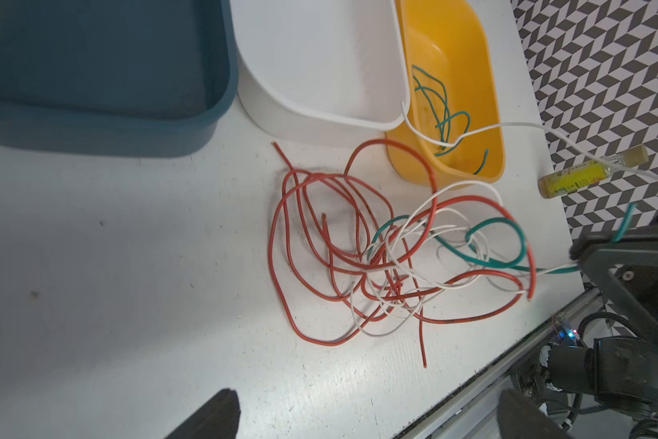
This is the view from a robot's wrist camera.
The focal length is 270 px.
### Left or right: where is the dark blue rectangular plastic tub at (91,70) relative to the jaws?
left

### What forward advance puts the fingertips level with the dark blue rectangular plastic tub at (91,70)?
approx. 17.2 cm

